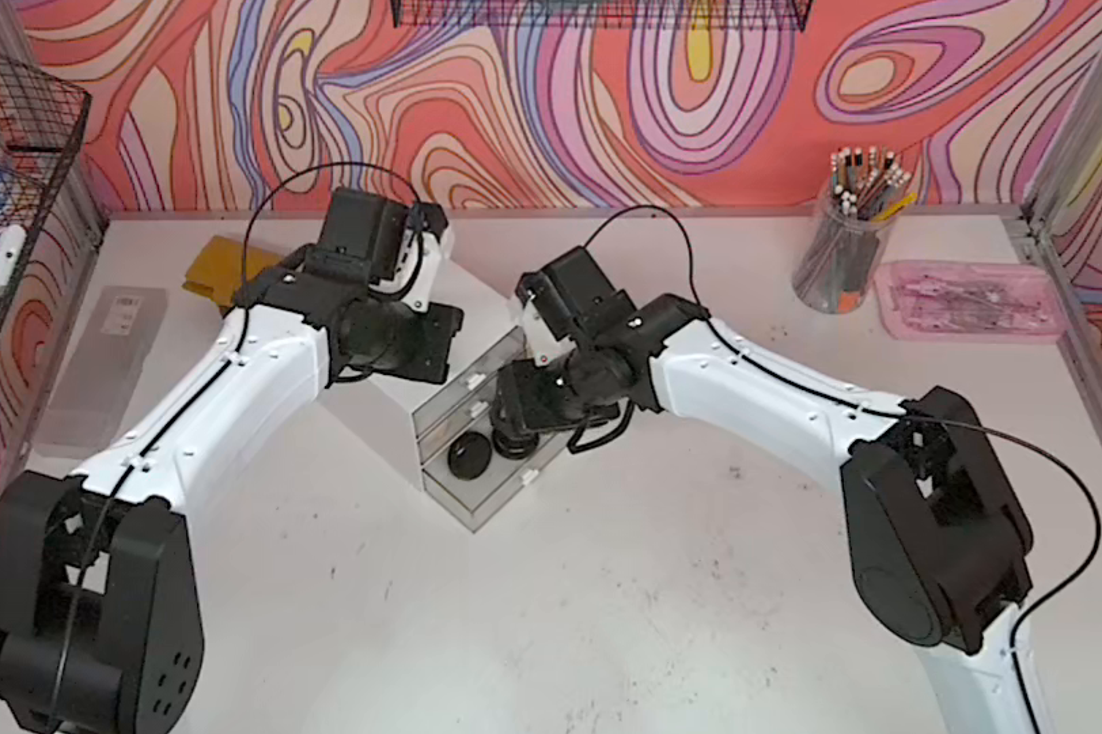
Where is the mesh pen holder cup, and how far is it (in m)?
(840, 258), 1.084 m
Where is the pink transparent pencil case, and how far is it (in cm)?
(919, 301), 113.3 cm
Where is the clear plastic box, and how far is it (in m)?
(127, 320), 1.090 m
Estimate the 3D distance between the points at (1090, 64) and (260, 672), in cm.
107.6
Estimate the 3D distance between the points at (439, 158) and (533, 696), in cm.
62.3
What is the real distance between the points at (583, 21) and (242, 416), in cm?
67.5
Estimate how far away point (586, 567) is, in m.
0.93
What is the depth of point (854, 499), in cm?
56.1
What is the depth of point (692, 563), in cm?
93.8
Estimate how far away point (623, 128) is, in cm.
117.6
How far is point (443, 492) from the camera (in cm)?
93.9
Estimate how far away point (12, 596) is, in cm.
48.1
